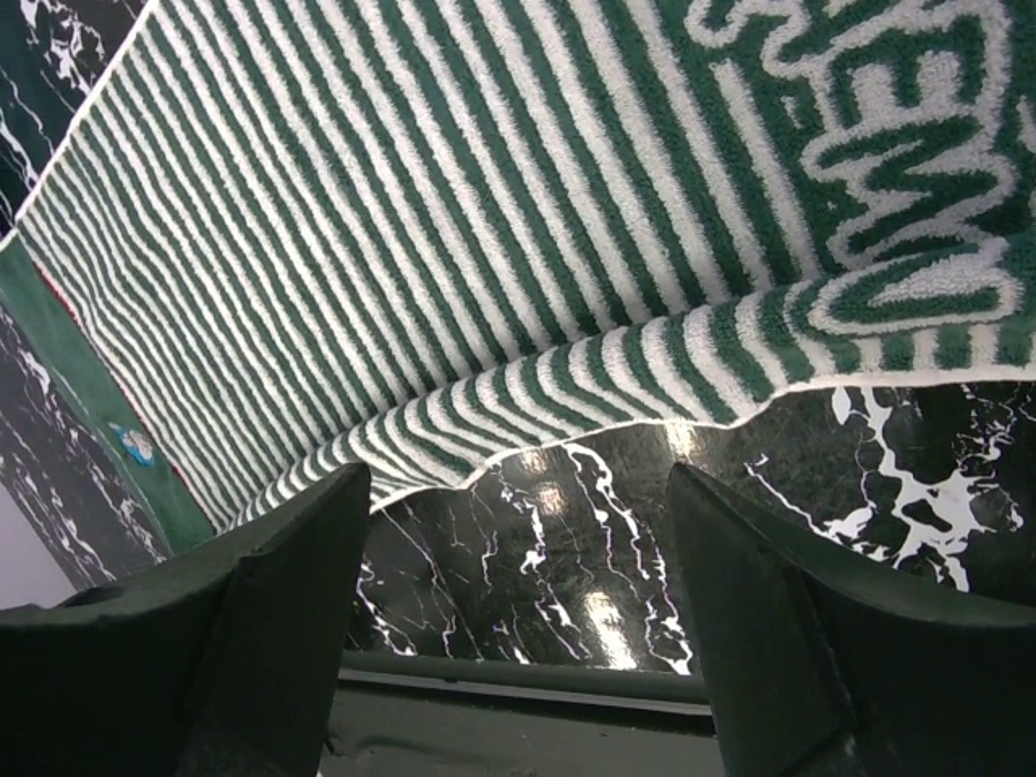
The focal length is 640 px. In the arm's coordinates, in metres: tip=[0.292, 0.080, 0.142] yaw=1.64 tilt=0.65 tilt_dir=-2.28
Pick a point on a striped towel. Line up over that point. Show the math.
Striped towel: pixel (415, 238)
Where the gripper would land: (647, 348)
Gap right in the picture ≈ -0.123 m
Gap up in the picture ≈ 0.024 m
Picture right, in the arm's axes = (cos(yaw), sin(yaw)) = (cos(1.64), sin(1.64)) = (-0.069, 0.998)
Picture up, in the arm's axes = (-sin(yaw), cos(yaw)) = (-0.998, -0.069)
Move = gap right × picture right + gap up × picture up = -0.123 × (-0.069, 0.998) + 0.024 × (-0.998, -0.069) = (-0.015, -0.124) m
Goal = tip + move = (0.292, 0.080) + (-0.015, -0.124) = (0.277, -0.044) m
Length of the move = √((-0.015)² + (-0.124)²) = 0.125 m
Lined up before moving (within 0.02 m)? 0.125 ≥ 0.02, so no
